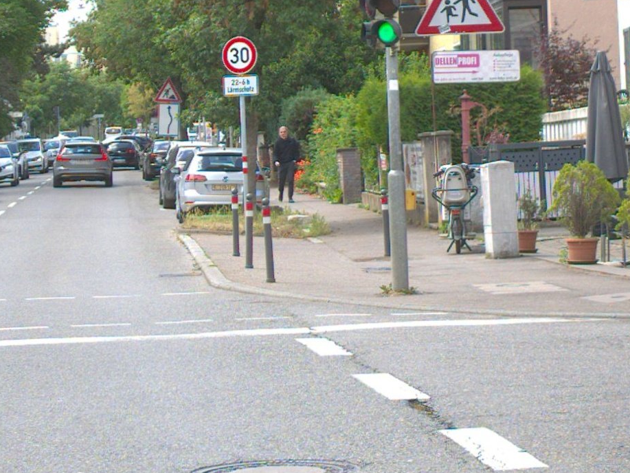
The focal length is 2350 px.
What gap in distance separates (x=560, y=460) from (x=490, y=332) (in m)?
7.81

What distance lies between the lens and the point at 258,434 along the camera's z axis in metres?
12.4

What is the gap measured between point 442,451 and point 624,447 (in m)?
0.88

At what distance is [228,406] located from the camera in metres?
13.9

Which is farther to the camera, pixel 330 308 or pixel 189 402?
pixel 330 308

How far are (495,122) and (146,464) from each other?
1136 inches

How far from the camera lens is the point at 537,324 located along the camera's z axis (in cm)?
1972

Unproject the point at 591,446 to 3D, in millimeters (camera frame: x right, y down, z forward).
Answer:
(1343, 1012, 11557)

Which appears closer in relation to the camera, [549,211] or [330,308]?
[330,308]

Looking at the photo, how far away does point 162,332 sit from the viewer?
64.0 feet

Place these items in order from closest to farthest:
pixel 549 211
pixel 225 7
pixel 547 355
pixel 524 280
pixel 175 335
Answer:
pixel 547 355, pixel 175 335, pixel 524 280, pixel 549 211, pixel 225 7

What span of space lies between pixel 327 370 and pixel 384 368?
0.38 metres

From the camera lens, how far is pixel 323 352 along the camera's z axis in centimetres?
1724

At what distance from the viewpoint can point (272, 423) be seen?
509 inches

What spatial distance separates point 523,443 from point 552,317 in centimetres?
855

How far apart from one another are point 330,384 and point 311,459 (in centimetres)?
356

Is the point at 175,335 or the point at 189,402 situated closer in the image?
the point at 189,402

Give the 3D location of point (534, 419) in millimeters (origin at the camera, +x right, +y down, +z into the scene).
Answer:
(1164, 967, 12627)

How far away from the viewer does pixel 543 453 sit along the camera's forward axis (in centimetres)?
1133

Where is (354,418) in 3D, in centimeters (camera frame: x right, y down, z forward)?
(21, 99, 1301)

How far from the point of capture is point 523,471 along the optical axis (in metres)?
10.8

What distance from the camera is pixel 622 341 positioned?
17634mm

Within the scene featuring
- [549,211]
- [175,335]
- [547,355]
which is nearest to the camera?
[547,355]
